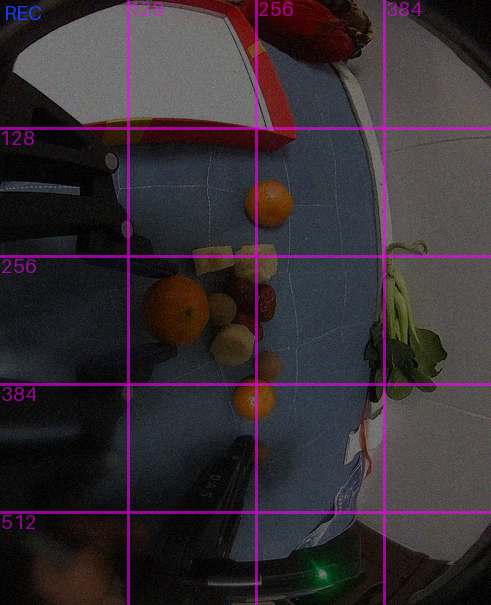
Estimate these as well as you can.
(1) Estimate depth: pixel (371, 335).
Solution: 26 cm
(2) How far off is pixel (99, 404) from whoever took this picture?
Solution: 6 cm
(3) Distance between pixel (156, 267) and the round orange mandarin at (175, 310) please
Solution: 2 cm
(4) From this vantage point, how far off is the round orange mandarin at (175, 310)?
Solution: 10 cm
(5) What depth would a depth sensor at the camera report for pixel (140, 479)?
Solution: 13 cm
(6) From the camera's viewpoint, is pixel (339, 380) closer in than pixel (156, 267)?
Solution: no
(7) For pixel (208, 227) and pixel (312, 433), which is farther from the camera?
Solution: pixel (312, 433)
